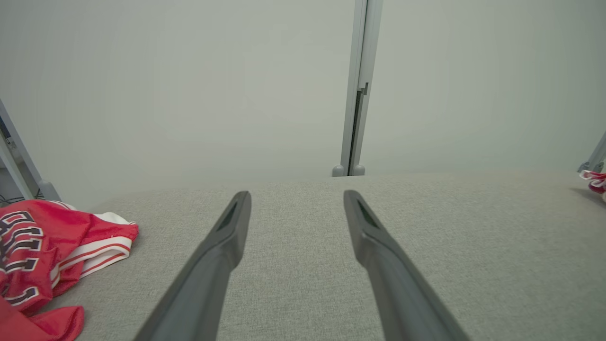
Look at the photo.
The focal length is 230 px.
* **the jersey at 60,243 distance from the spot at pixel 355,134:** 71.4 cm
* **the jersey at 60,243 depth:** 24.0 cm
* **distance camera to the spot at pixel 215,299:** 6.7 cm
* **distance the spot at pixel 334,328 to the spot at pixel 194,111:** 65.9 cm
* **farther target (the spot at pixel 191,94, the spot at pixel 334,328):** the spot at pixel 191,94
* **depth to the spot at pixel 414,230:** 30.6 cm
